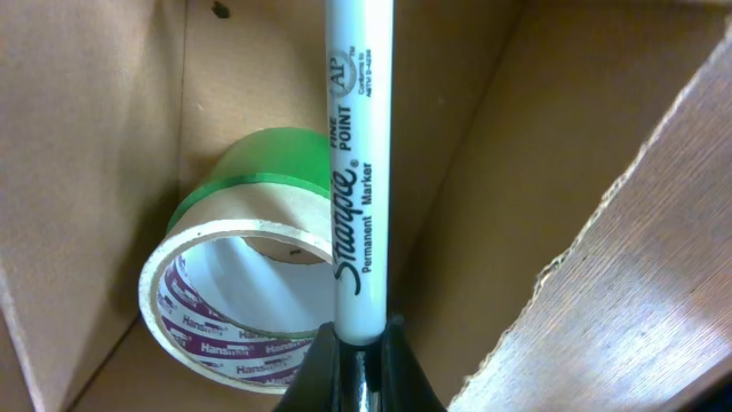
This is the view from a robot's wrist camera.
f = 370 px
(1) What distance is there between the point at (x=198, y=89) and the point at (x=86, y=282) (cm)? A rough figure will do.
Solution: 9
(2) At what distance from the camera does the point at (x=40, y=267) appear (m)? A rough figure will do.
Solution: 0.10
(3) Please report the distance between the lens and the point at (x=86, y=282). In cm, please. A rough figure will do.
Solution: 13
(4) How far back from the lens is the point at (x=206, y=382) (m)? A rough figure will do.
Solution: 0.17
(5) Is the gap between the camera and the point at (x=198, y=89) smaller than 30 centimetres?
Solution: yes
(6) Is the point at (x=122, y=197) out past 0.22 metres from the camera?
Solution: no
